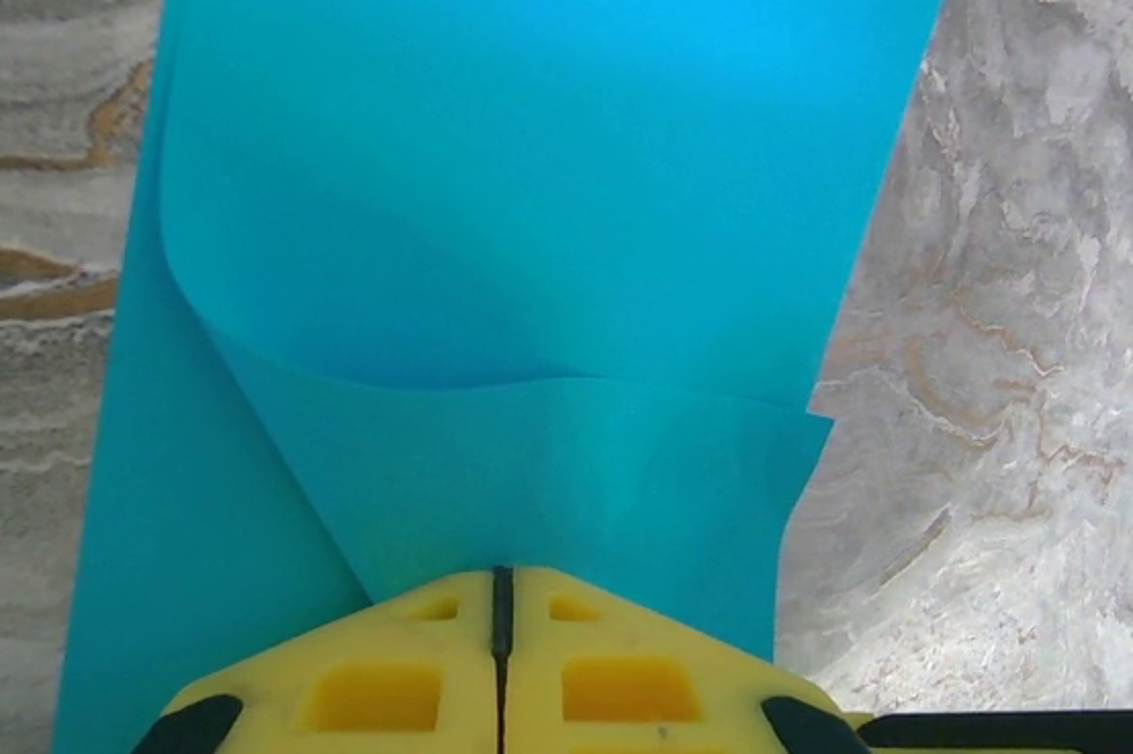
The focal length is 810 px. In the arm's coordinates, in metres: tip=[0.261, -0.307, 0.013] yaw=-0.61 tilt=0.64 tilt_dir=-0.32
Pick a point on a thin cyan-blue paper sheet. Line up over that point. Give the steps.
Thin cyan-blue paper sheet: at (526, 107)
Spot straight below the gripper: (488, 605)
Error right in the picture: about 0.006 m
Error up in the picture: about 0.056 m
Picture right, in the arm's axes = (cos(yaw), sin(yaw)) = (cos(-0.61), sin(-0.61)) = (0.820, -0.573)
Picture up, in the arm's axes = (-sin(yaw), cos(yaw)) = (0.573, 0.820)
Move = error right * picture right + error up * picture up = 0.006 * (0.820, -0.573) + 0.056 * (0.573, 0.820) = (0.037, 0.042) m
Goal = tip + move = (0.261, -0.307) + (0.037, 0.042) = (0.298, -0.265) m
Length of the move = sqrt(0.037^2 + 0.042^2) = 0.056 m
Lined up to begin with (within 0.02 m)? 0.056 >= 0.02, so no
